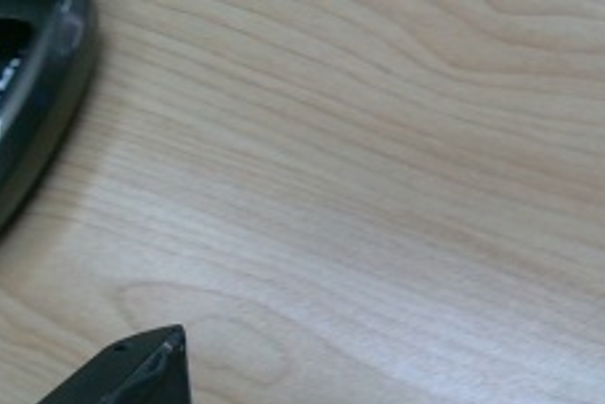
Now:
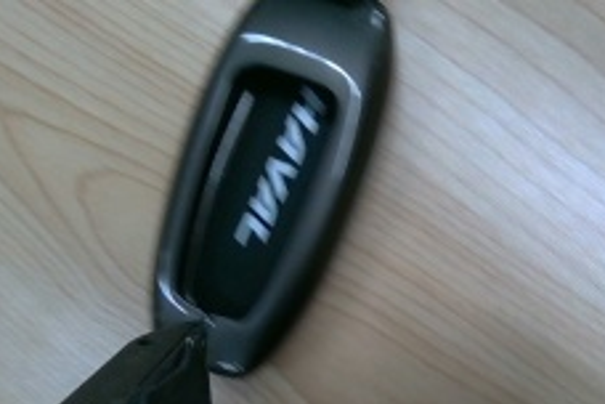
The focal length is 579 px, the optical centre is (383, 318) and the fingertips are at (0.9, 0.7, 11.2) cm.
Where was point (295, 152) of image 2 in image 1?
[4, 85]
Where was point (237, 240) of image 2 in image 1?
out of view
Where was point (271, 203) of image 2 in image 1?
out of view
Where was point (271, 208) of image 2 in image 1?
out of view
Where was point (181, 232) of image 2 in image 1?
out of view
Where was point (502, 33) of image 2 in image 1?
[195, 10]
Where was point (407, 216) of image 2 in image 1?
[118, 135]
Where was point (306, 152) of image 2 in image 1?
[8, 82]
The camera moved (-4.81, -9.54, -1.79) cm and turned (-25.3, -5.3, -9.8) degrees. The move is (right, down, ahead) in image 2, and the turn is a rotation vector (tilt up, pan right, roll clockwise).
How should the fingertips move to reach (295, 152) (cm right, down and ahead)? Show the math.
Same point in image 1: (4, 85)
Lens distortion: small
With the camera's turn undone = (4, 85) rotated by (25.3, 5.3, 9.8) degrees = (34, -364)
Disparity in y = -364 - 152 = -516 px
Pixels from centre = -364 - 318 = -682 px
Depth = (focal length * move down - pixels from centre * move ahead) / disparity = (579 * (-9.54) - (-682) * (-1.79)) / (-516) = (-5523.66 - 1220.78) / (-516) = -6744.44 / (-516) = 13.1 cm
Right of the camera = (x - centre x) * depth / focal length = (295 - 383) * 13.1 / 579 = -2.0 cm
Down from the camera = (y - centre y) * depth / focal length = (152 - 318) * 13.1 / 579 = -3.8 cm
From the fingertips = (right, down, depth) - fingertips = (-2.0, -3.8, 13.1) - (0.9, 0.7, 11.2) = (-2.9, -4.5, 1.9) cm
Is that point where the fingertips would close? no
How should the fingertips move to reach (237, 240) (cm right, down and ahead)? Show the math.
Same point in image 1: out of view, so can't triangulate
Depth by eye ≈ 13.1 cm
Right of the camera = (x - centre x) * depth / focal length = (237 - 383) * 13.1 / 579 = -3.3 cm
Down from the camera = (y - centre y) * depth / focal length = (240 - 318) * 13.1 / 579 = -1.8 cm
From the fingertips = (right, down, depth) - fingertips = (-3.3, -1.8, 13.1) - (0.9, 0.7, 11.2) = (-4.2, -2.5, 1.9) cm
Is that point where the fingertips would close? no
